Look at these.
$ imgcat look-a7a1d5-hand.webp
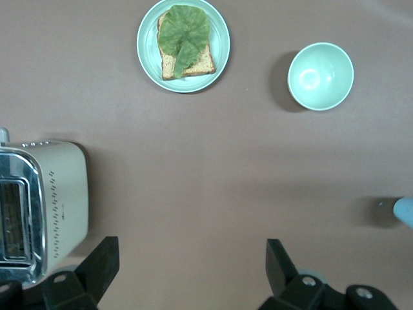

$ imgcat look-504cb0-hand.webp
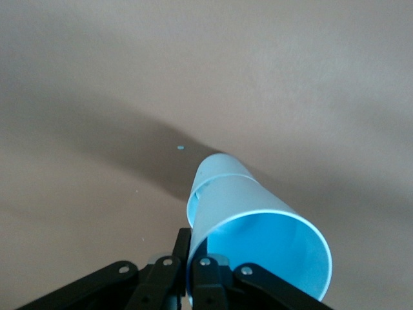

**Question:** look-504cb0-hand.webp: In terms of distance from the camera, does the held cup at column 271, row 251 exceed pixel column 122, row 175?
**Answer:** no

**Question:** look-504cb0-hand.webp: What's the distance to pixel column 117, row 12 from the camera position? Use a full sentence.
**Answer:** Pixel column 117, row 12 has a depth from the camera of 9.4 in.

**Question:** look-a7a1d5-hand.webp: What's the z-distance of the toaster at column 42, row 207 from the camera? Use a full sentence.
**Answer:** The distance between the lens and the toaster at column 42, row 207 is 16.8 in.

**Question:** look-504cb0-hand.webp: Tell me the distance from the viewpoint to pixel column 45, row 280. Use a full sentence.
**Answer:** By my estimate, pixel column 45, row 280 is 13.8 in from the camera.

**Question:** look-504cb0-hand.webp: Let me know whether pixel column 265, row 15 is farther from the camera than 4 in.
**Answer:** yes

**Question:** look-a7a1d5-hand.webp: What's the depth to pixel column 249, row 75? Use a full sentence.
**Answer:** Along the camera's viewing axis, pixel column 249, row 75 is 22.1 in out.

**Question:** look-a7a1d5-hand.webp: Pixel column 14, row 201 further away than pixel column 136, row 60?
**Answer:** no

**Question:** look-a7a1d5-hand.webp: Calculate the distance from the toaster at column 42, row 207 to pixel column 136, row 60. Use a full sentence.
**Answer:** The straight-line distance between the toaster at column 42, row 207 and pixel column 136, row 60 is 13.8 in.

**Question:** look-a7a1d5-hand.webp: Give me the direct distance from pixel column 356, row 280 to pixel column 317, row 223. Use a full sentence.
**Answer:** In the real scene, pixel column 356, row 280 and pixel column 317, row 223 are separated by 7.3 in, point to point.

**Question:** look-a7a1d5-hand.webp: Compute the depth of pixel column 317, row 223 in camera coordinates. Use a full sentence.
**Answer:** The distance from the camera to pixel column 317, row 223 is 23.9 in.

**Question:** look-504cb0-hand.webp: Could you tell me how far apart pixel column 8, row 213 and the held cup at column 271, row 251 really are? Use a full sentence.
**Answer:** Measured in 3D, the distance from pixel column 8, row 213 to the held cup at column 271, row 251 is 12.8 in.

